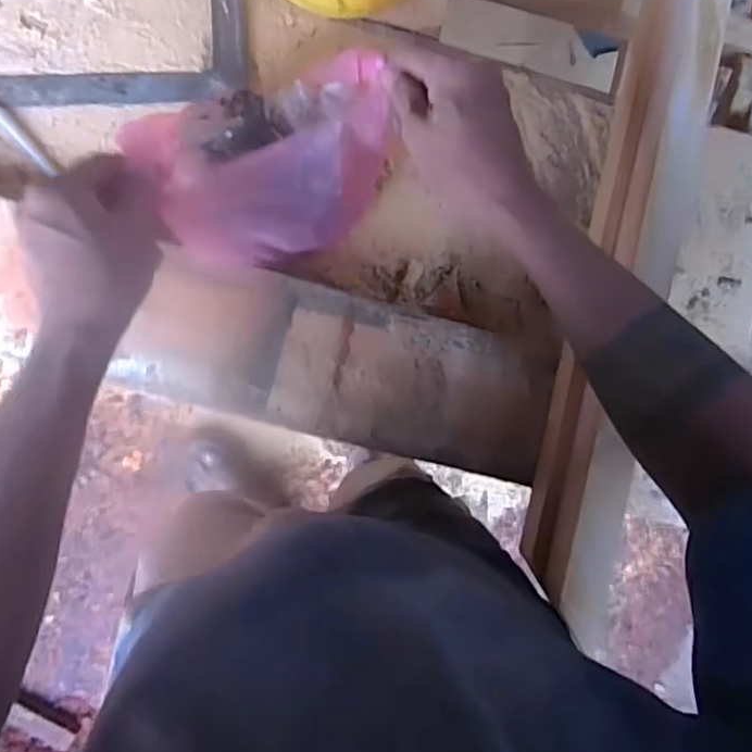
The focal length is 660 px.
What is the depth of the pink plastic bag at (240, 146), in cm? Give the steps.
Endpoints: (121, 155), (389, 69)
Actual size ≈ 20.4 cm
Size in the image = √((389 − 121)² + (155 − 69)²) = 281 px
Distance = focal length × actual size / size in the image = 660 × 20.4 / 281 = 47.9 cm
